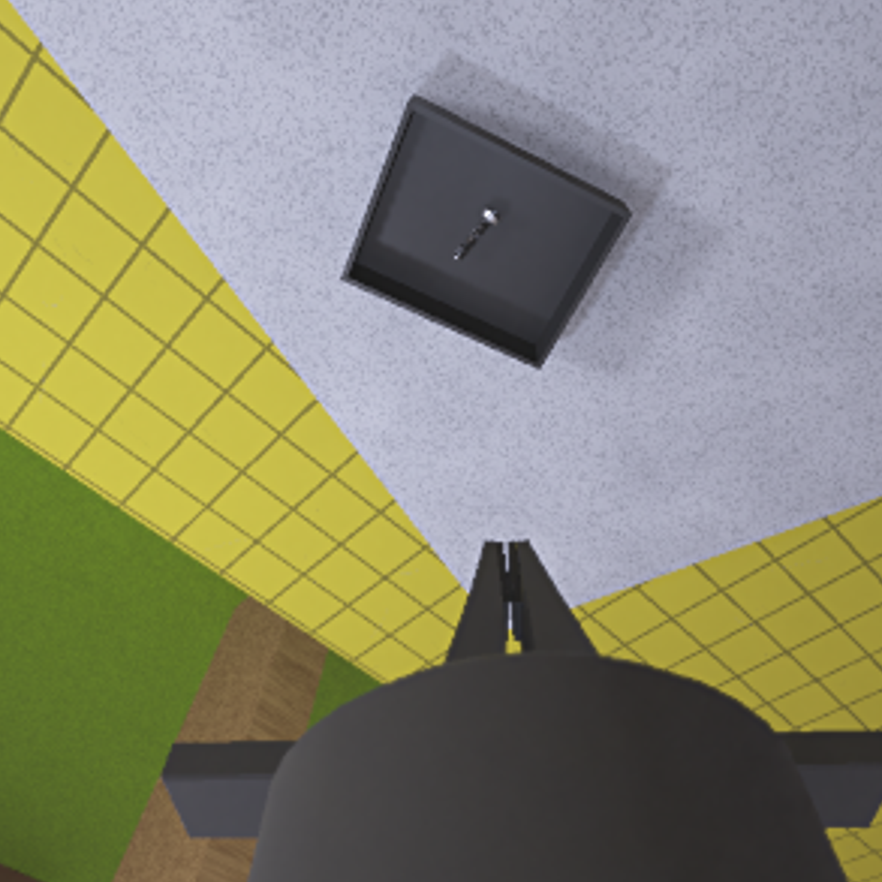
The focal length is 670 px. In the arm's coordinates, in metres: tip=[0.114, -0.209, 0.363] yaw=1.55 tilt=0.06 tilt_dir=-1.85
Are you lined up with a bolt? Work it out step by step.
Bolt: at (477, 233)
Spot straight below the gripper: (501, 223)
Offset right in the image ≈ -0.013 m
Offset up in the image ≈ -0.002 m
Image right, in the arm's axes = (cos(yaw), sin(yaw)) = (cos(1.55), sin(1.55)) = (0.021, 1.000)
Image up, in the arm's axes = (-sin(yaw), cos(yaw)) = (-1.000, 0.021)
Move = offset right × image right + offset up × image up = -0.013 × (0.021, 1.000) + (-0.002) × (-1.000, 0.021) = (0.002, -0.013) m
Target = tip + move = (0.114, -0.209) + (0.002, -0.013) = (0.116, -0.222) m
Length of the move = √(0.002² + (-0.013)²) = 0.013 m
Lined up (within 0.02 m)? 0.013 < 0.02, so yes
